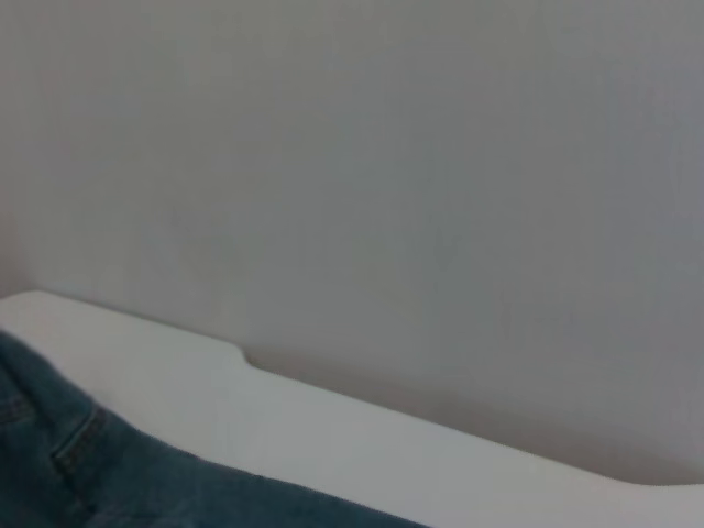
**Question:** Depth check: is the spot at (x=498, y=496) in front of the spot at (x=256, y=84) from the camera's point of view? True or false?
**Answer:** True

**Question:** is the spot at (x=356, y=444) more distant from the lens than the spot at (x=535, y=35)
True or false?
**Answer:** True

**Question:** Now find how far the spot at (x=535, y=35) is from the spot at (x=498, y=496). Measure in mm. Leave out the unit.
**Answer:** 243

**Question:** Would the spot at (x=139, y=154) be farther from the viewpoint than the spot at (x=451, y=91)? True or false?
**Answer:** True

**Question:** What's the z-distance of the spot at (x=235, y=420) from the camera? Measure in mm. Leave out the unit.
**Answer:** 477

